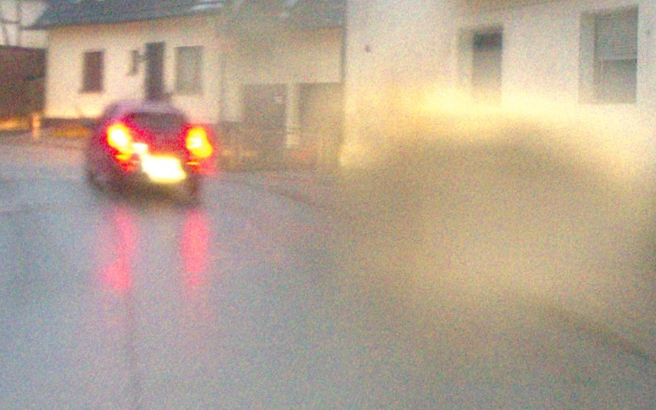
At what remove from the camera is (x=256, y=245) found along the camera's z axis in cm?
1392

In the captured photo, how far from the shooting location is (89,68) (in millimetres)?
40943

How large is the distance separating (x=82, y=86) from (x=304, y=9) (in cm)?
1156

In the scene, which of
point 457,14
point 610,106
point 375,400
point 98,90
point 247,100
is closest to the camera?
point 375,400

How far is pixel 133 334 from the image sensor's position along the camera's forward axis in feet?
27.1

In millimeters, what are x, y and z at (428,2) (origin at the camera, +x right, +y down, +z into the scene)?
(1686, -3216, 20568)

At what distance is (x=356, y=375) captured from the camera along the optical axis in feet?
23.9

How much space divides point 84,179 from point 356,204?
4320 millimetres

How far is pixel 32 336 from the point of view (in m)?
7.90

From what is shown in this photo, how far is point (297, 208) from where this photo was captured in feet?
65.5

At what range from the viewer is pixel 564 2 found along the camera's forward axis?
1733cm

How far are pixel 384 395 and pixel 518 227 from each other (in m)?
9.44

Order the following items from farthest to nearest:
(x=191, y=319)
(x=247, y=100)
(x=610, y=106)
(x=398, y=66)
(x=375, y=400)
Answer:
(x=247, y=100) > (x=398, y=66) > (x=610, y=106) > (x=191, y=319) > (x=375, y=400)

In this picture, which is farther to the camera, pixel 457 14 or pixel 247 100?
pixel 247 100

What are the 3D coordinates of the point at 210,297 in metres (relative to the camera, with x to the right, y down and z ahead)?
(-0.95, 0.71, 9.98)

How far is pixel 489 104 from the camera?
764 inches

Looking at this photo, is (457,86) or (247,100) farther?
(247,100)

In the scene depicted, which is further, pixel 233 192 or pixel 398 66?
pixel 398 66

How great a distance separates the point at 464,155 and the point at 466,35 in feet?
6.07

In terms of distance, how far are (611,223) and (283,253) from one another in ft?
17.1

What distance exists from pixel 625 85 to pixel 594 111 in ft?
2.17

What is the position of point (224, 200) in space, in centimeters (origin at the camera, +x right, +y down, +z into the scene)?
(-167, -7, 1989)

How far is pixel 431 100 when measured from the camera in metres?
20.5
